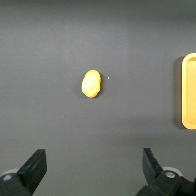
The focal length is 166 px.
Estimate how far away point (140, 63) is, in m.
0.581
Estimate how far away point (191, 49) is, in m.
0.570
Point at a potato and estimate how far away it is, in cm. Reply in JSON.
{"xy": [90, 83], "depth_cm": 54.2}
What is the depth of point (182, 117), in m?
0.575
